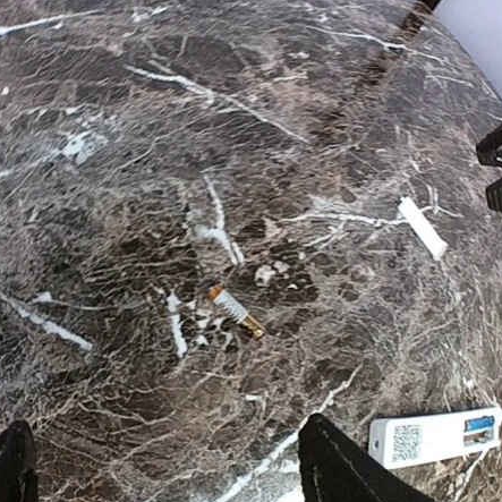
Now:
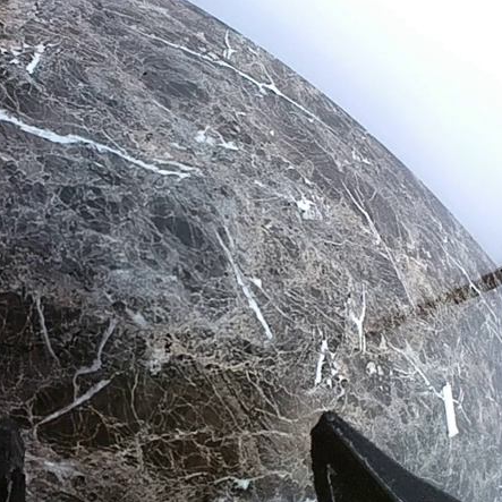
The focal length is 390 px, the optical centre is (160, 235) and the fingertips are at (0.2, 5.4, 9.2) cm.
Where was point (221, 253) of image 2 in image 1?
out of view
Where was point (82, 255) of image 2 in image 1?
out of view
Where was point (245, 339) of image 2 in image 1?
[59, 372]
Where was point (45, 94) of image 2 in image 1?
out of view
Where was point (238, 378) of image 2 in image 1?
[74, 416]
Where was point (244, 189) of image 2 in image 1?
out of view
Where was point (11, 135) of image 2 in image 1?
out of view
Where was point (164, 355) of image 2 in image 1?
out of view
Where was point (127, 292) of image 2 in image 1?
out of view
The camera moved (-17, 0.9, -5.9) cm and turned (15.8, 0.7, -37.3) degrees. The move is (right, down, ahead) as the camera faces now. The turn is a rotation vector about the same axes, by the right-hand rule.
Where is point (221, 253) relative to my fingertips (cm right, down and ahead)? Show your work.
In image 1: out of view, so can't triangulate
Depth by eye ≈ 26.9 cm
Right of the camera = (x - centre x) · depth / focal length = (221 - 160) · 26.9 / 390 = 4.2 cm
Down from the camera = (y - centre y) · depth / focal length = (253 - 235) · 26.9 / 390 = 1.2 cm
From the fingertips = (right, down, depth) - fingertips = (4.2, 1.2, 26.9) - (0.2, 5.4, 9.2) = (4.0, -4.2, 17.7) cm
If I closed now, would that point be between the fingertips? no
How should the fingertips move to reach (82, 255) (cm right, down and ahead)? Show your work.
In image 1: out of view, so can't triangulate
Depth by eye ≈ 22.0 cm
Right of the camera = (x - centre x) · depth / focal length = (82 - 160) · 22.0 / 390 = -4.4 cm
Down from the camera = (y - centre y) · depth / focal length = (255 - 235) · 22.0 / 390 = 1.1 cm
From the fingertips = (right, down, depth) - fingertips = (-4.4, 1.1, 22.0) - (0.2, 5.4, 9.2) = (-4.6, -4.3, 12.8) cm
If I closed now, would that point be between the fingertips? no
